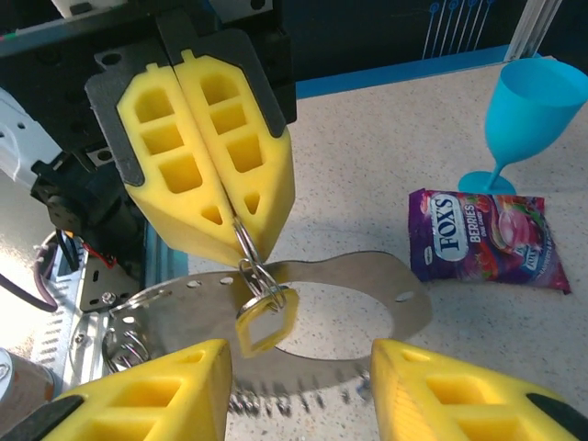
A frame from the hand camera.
Question: Relative to the gripper, is the blue goblet on the right or the left in this photo?
Answer: Right.

Question: In the image, should the blue goblet move up or down to reach the candy packet?
Answer: Down.

Question: Looking at the picture, is the candy packet to the right or to the left of the fingertips?
Answer: Right.

